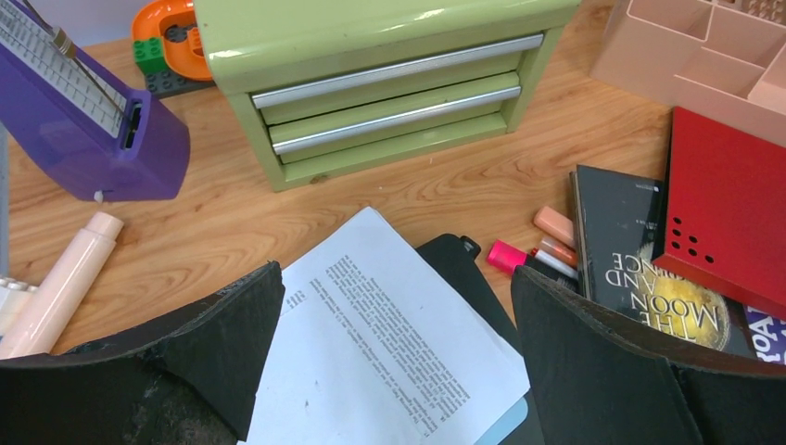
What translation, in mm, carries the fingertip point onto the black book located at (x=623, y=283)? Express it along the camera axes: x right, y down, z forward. (198, 33, 202)
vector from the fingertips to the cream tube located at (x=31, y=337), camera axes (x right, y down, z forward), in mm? (-304, 75, 179)
